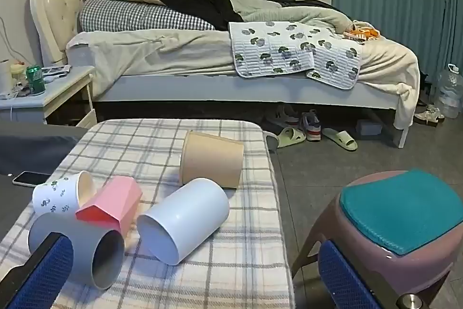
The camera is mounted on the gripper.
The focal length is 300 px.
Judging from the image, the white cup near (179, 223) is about 12 cm long.
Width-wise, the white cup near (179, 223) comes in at 7 cm.
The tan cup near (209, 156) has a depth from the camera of 42 cm.
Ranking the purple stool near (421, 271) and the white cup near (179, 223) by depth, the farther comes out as the purple stool.
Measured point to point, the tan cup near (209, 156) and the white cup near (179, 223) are 14 cm apart.
